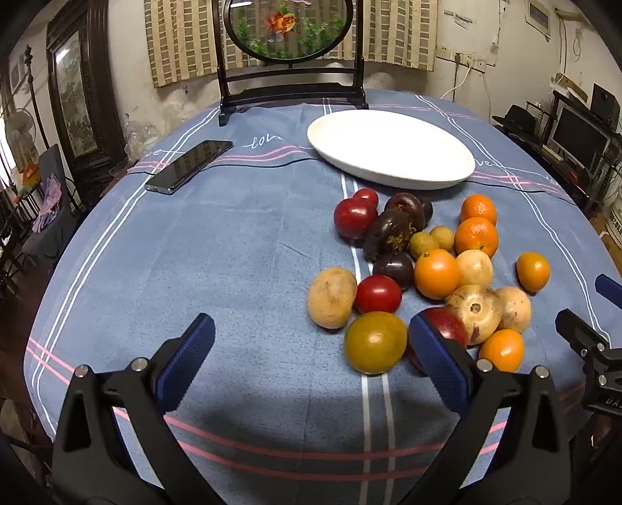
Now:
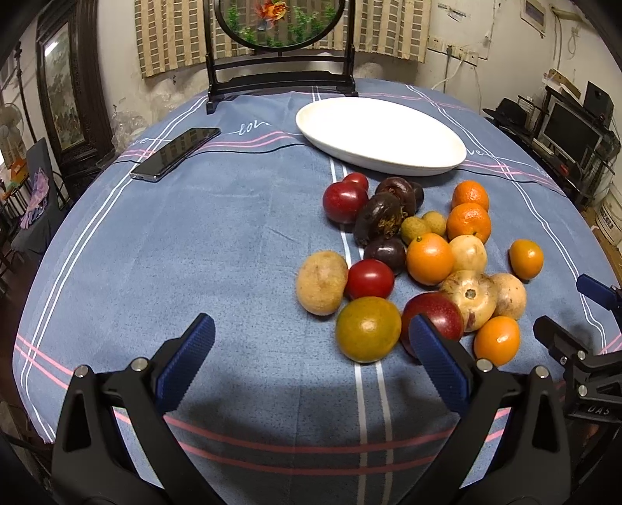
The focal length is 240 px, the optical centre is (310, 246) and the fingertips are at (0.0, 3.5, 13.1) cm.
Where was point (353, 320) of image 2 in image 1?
[361, 333]
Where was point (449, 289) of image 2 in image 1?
[455, 304]
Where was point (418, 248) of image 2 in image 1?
[426, 263]
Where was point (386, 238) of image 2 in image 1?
[394, 254]
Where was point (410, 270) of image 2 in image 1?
[417, 285]
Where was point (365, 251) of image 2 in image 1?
[374, 266]
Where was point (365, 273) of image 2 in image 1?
[374, 289]
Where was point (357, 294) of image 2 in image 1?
[365, 308]
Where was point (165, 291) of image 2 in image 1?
[180, 303]
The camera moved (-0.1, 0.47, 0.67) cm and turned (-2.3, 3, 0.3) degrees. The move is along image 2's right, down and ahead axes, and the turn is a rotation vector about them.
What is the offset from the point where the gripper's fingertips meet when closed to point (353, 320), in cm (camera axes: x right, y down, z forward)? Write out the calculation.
Match in image 1: (361, 333)
Lens distortion: small
Corrected for the turn = (361, 333) rotated by (2.3, -3, -0.3) degrees = (348, 321)
Parallax in x = 348 - 353 = -5 px, too small to triangulate
Depth by eye ~ 12.2 cm
Right of the camera ~ 2.2 cm
Down from the camera ~ 4.0 cm
Offset = (right, down, depth) - fingertips = (2.2, 4.0, 12.2) - (0.0, 3.5, 13.1) = (2.2, 0.5, -0.9) cm
Is that point where the fingertips would close? maybe
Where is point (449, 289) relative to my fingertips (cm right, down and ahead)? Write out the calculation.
Match in image 1: (455, 304)
Lens distortion: too large to triangulate
Depth by eye ~ 14.2 cm
Right of the camera ~ 9.5 cm
Down from the camera ~ 3.0 cm
Offset = (right, down, depth) - fingertips = (9.5, 3.0, 14.2) - (0.0, 3.5, 13.1) = (9.5, -0.5, 1.1) cm
Is that point where the fingertips would close? no
